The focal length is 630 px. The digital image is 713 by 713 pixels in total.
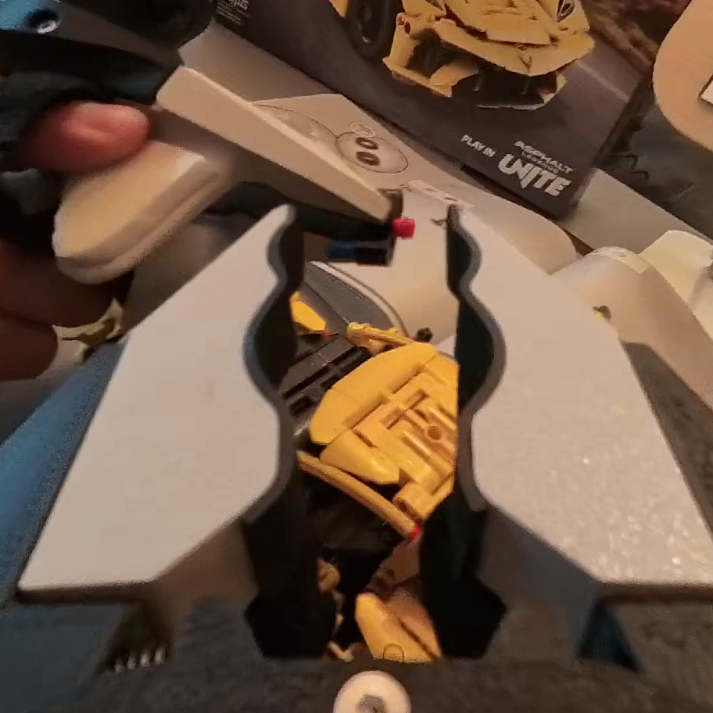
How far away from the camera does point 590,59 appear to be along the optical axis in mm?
418

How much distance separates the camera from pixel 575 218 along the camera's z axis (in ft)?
1.653

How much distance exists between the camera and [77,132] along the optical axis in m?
0.147

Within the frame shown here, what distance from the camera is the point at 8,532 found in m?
0.072
